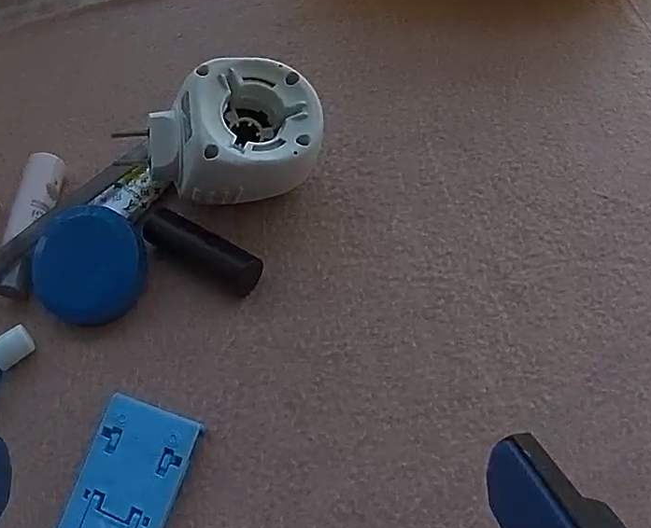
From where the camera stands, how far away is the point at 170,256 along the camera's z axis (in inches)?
9.33

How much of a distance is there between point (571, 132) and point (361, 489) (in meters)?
0.191

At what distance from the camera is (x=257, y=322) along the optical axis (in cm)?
22.0

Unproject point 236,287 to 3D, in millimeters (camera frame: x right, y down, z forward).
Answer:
(-34, 9, 218)

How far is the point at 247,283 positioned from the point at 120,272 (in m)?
0.050

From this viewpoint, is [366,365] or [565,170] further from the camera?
[565,170]

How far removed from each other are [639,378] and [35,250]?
250 millimetres

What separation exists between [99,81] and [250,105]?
12.9 cm

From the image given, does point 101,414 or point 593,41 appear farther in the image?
point 593,41

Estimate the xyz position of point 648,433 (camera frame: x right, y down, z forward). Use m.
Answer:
(0.124, 0.062, 0.187)

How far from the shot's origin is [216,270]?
8.61 inches

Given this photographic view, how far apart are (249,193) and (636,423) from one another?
0.576 feet

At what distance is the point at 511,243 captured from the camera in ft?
0.757

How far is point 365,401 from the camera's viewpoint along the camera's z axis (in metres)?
0.202

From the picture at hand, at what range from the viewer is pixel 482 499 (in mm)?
181

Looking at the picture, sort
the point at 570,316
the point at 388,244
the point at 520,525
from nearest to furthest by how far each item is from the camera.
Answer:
1. the point at 520,525
2. the point at 570,316
3. the point at 388,244

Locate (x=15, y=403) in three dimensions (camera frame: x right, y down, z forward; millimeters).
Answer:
(-125, 58, 206)

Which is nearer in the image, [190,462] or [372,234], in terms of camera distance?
[190,462]

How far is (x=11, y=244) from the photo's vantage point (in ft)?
0.731

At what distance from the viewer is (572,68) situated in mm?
282

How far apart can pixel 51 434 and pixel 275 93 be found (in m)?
0.162

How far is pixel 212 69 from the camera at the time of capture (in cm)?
21.2

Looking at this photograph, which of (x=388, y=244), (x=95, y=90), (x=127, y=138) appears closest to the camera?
(x=388, y=244)
